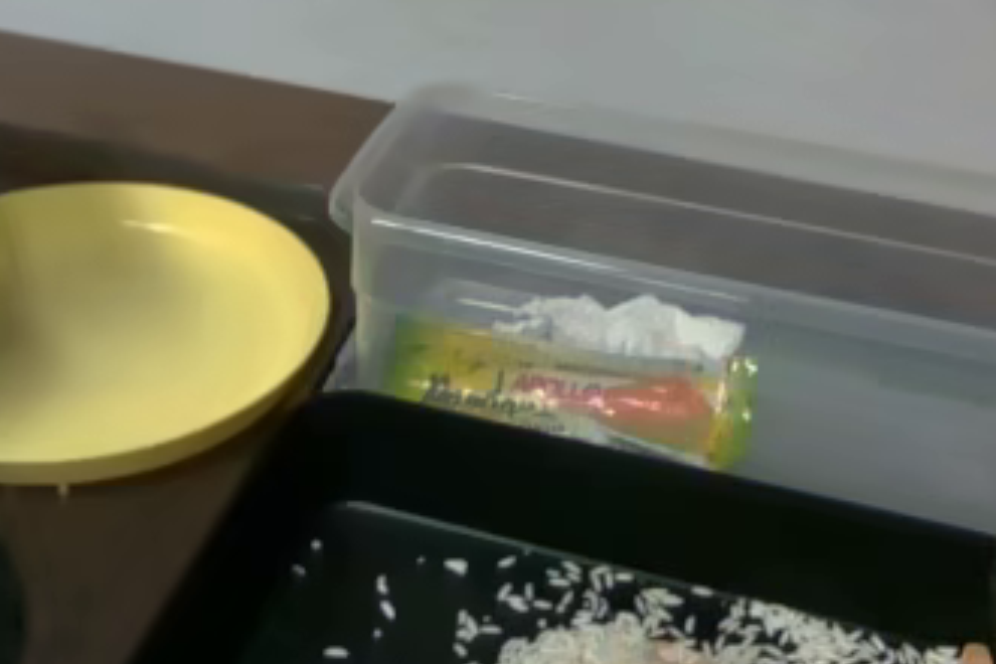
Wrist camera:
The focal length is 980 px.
How far left or right of the fingertips is the black tray at column 393, row 478? Left by 31 mm.
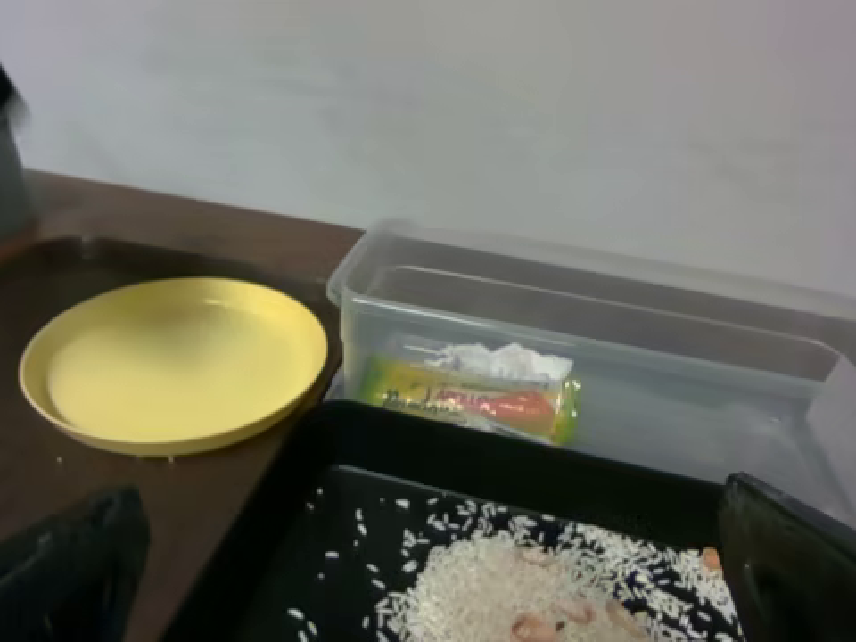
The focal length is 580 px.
How far left or right of the fingertips is the black tray at column 366, row 453? Left by 31 mm.
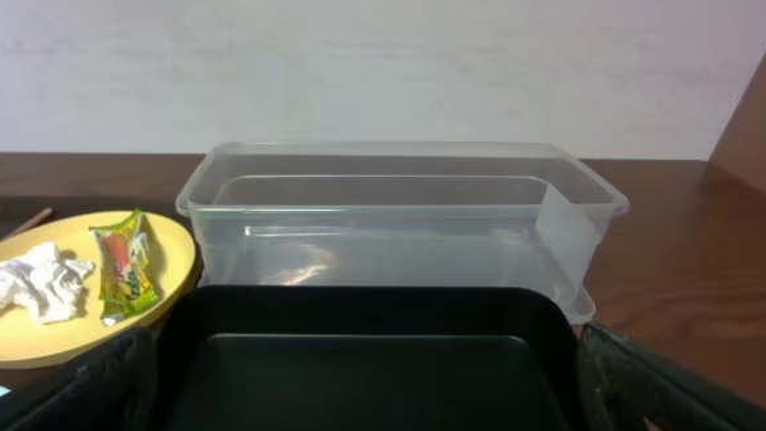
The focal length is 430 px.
How far left or right of the fingertips is the yellow plate at column 18, row 345? Left by 243 mm.
